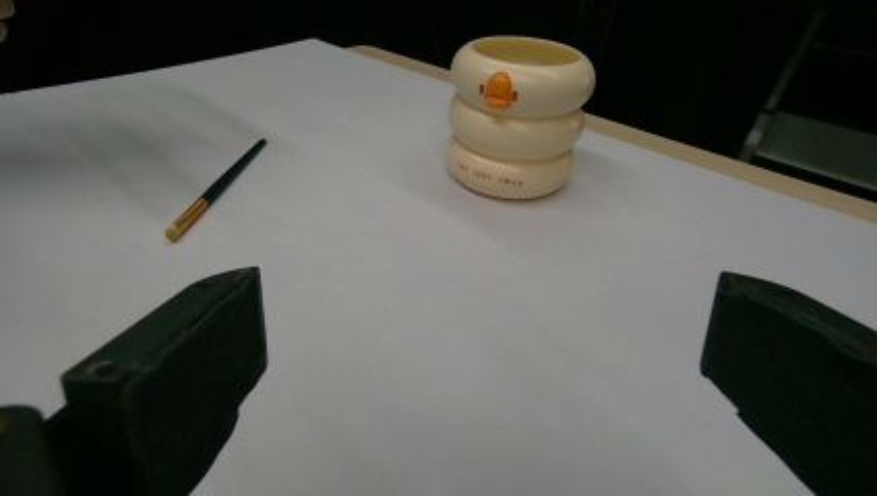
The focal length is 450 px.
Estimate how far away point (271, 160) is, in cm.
38.1
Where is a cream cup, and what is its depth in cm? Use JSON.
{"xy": [522, 77], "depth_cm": 28.6}
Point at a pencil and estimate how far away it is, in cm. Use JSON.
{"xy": [178, 228], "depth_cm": 29.2}
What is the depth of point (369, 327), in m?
0.24
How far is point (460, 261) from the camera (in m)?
0.29
